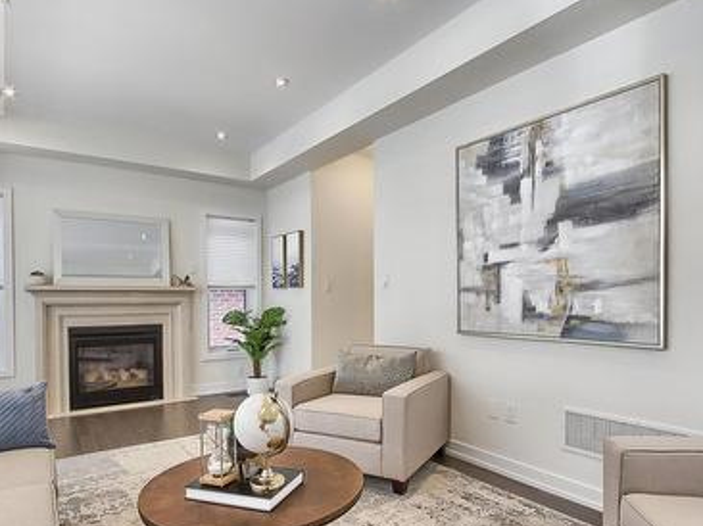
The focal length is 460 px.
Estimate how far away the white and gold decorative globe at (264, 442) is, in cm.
164.8
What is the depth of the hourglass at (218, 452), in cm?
177.7
